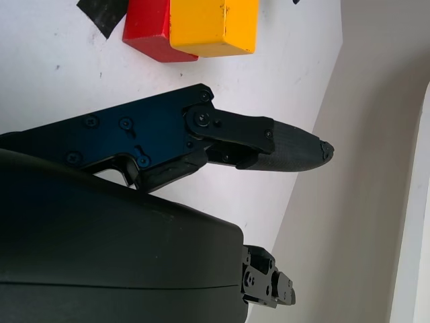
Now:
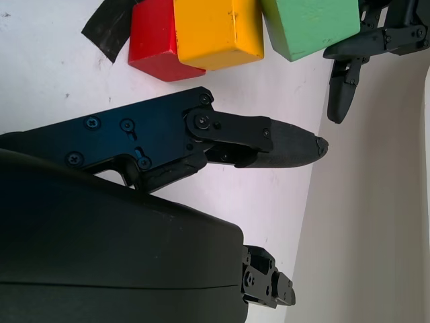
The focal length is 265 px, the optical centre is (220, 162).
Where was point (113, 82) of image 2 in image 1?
[105, 58]
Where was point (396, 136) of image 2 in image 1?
[387, 139]
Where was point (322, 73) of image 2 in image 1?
[325, 66]
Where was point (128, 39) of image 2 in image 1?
[124, 16]
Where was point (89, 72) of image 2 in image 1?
[81, 46]
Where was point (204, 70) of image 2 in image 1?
[196, 57]
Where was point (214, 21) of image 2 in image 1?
[207, 12]
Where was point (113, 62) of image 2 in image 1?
[107, 37]
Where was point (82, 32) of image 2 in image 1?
[77, 5]
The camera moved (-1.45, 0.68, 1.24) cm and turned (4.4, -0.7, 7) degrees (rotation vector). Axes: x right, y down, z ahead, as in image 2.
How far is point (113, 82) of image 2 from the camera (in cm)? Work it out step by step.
In image 1: (105, 58)
Lens distortion: small
Corrected for the turn = (105, 58) rotated by (-4.4, 0.7, -7) degrees = (101, 95)
Shift in y = 95 - 82 = 13 px
Pixels from centre = 95 - 162 = -67 px
Depth = (focal length · move down - pixels from centre · move ahead) / shift = (265 · 0.68 - (-67) · 1.24) / 13 = (180.2 - (-83.08)) / 13 = 263.28 / 13 = 20.3 cm
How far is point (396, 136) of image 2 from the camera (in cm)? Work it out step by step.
In image 1: (387, 139)
Lens distortion: small
Corrected for the turn = (387, 139) rotated by (-4.4, 0.7, -7) degrees = (388, 139)
Shift in x = 388 - 396 = -8 px, too small to triangulate
Estimated depth ≈ 71.6 cm
